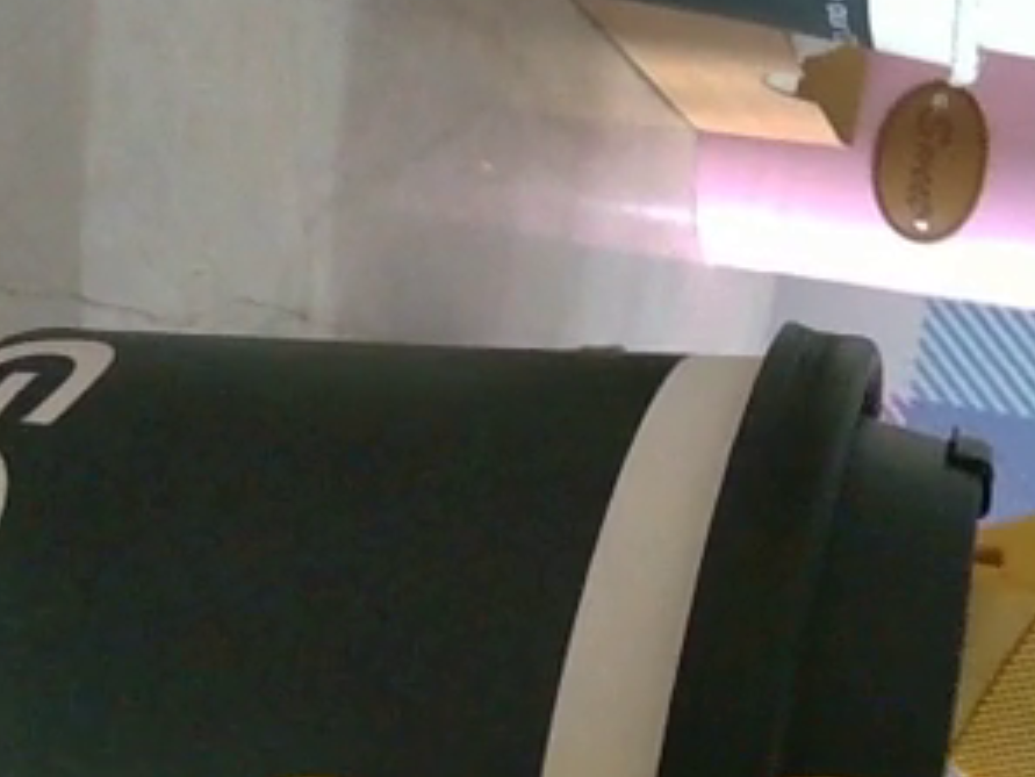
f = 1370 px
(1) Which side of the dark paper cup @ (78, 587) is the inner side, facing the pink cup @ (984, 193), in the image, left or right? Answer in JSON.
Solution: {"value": "right"}
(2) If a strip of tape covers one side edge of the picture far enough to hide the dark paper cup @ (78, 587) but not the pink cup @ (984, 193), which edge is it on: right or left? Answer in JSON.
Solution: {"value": "left"}
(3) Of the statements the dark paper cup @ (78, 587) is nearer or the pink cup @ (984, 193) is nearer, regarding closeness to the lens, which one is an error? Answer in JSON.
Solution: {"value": "the pink cup is nearer"}
